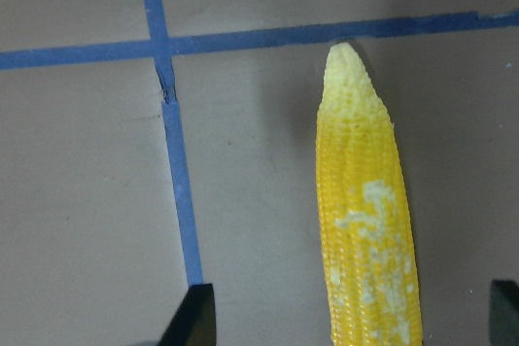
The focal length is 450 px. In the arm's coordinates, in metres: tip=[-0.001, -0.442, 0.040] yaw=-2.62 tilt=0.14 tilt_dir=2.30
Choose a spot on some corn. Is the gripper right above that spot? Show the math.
Corn: pixel (367, 248)
Where the gripper would land: (339, 241)
Offset right in the image ~ 0.013 m
Offset up in the image ~ -0.002 m
Image right, in the arm's axes = (cos(yaw), sin(yaw)) = (cos(-2.62), sin(-2.62)) = (-0.867, -0.498)
Image up, in the arm's axes = (-sin(yaw), cos(yaw)) = (0.498, -0.867)
Move = offset right * image right + offset up * image up = 0.013 * (-0.867, -0.498) + (-0.002) * (0.498, -0.867) = (-0.012, -0.005) m
New position = tip + move = (-0.001, -0.442) + (-0.012, -0.005) = (-0.013, -0.447) m
Length of the move = sqrt((-0.012)**2 + (-0.005)**2) = 0.013 m
Lined up (within 0.02 m)? 0.013 < 0.02, so yes
